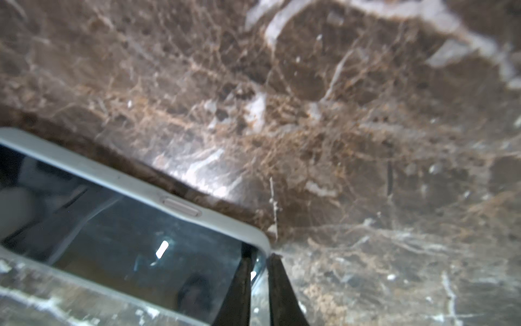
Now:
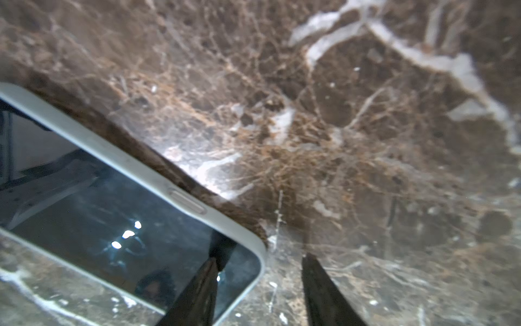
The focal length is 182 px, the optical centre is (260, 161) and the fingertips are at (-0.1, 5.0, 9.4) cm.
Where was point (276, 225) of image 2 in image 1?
[274, 214]
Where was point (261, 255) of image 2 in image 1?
[264, 247]
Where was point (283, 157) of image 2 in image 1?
[266, 144]
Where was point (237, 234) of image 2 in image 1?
[236, 229]
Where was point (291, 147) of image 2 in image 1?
[271, 132]
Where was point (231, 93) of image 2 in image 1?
[201, 91]
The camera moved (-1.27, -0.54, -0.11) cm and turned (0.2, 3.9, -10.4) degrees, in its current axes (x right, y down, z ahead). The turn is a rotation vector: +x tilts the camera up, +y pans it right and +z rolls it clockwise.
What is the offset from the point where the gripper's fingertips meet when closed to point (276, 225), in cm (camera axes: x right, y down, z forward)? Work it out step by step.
Same point in image 1: (274, 214)
Lens distortion: small
Corrected for the turn = (274, 214) rotated by (-0.2, -3.9, 10.4) degrees = (252, 215)
Disparity in x = 252 − 276 = -24 px
Pixels from centre = 252 − 260 = -8 px
Depth = (focal length × move right − pixels from centre × move ahead) ÷ disparity = (182 × (-1.27) − (-8) × (-0.11)) ÷ (-24) = (-231.14 − 0.88) ÷ (-24) = -232.02 ÷ (-24) = 9.7 cm
Right of the camera ≈ 0.9 cm
Down from the camera ≈ 3.2 cm
From the fingertips = (right, down, depth) − fingertips = (0.9, 3.2, 9.7) − (-0.1, 5.0, 9.4) = (1.0, -1.8, 0.3) cm
Between the fingers? maybe
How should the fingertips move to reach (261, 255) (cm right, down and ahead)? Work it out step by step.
Same point in image 1: (264, 247)
Lens distortion: small
Corrected for the turn = (264, 247) rotated by (-0.2, -3.9, 10.4) degrees = (236, 246)
Disparity in x = 236 − 261 = -25 px
Pixels from centre = 236 − 260 = -24 px
Depth = (focal length × move right − pixels from centre × move ahead) ÷ disparity = (182 × (-1.27) − (-24) × (-0.11)) ÷ (-25) = (-231.14 − 2.64) ÷ (-25) = -233.78 ÷ (-25) = 9.4 cm
Right of the camera ≈ 0.0 cm
Down from the camera ≈ 4.5 cm
From the fingertips = (right, down, depth) − fingertips = (0.0, 4.5, 9.4) − (-0.1, 5.0, 9.4) = (0.1, -0.5, 0.0) cm
Between the fingers? yes
